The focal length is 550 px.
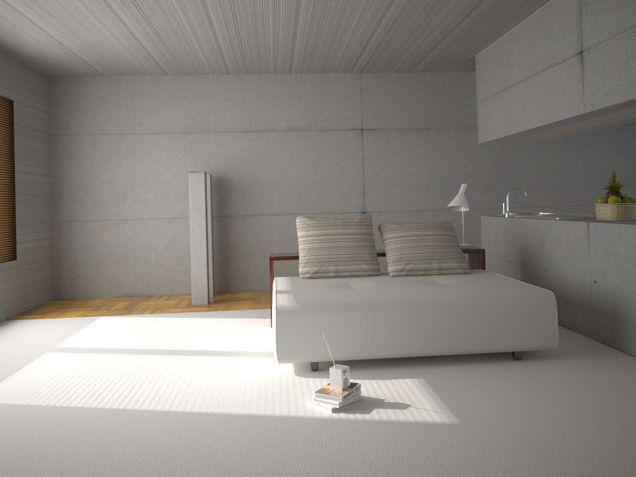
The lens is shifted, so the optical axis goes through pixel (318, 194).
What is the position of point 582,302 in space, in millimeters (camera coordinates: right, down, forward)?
(2369, 970, 4921)

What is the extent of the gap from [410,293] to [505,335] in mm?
763

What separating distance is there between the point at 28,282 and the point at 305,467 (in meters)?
5.64

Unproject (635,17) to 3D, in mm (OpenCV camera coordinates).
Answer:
(2371, -1323, 4106)

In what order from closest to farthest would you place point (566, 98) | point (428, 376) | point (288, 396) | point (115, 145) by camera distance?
point (288, 396) < point (428, 376) < point (566, 98) < point (115, 145)

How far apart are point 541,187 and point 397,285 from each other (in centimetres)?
456

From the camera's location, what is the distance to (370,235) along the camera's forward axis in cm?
554

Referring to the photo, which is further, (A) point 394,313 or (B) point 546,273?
(B) point 546,273

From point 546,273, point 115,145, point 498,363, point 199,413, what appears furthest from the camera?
point 115,145

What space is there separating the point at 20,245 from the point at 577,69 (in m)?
6.48

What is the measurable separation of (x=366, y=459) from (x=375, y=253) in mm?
2892

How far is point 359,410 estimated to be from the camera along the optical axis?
10.8 ft

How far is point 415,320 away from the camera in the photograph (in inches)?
160

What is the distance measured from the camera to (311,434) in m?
2.97

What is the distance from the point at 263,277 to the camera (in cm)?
793

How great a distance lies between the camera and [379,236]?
26.5 ft

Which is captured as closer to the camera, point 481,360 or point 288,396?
point 288,396

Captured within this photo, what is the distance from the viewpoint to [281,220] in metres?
7.97

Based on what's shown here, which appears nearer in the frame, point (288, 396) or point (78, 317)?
point (288, 396)

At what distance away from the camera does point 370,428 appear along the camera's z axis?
9.90 ft

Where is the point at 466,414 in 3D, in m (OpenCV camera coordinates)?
(0.86, 1.27, 3.18)

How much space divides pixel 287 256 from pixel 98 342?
1.96 meters

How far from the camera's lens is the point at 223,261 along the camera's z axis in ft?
25.9
